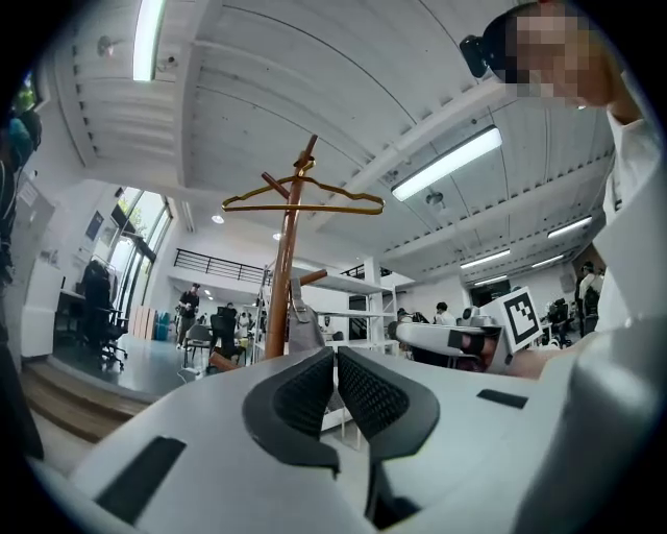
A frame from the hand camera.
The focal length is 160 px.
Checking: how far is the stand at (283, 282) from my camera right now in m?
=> 0.27 metres
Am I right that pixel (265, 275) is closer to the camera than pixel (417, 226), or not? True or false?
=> true
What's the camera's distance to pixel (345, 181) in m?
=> 1.83 metres
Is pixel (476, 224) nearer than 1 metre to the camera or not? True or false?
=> false
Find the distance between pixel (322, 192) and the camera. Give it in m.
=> 2.00 metres
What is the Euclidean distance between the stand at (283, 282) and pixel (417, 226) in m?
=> 2.96 metres
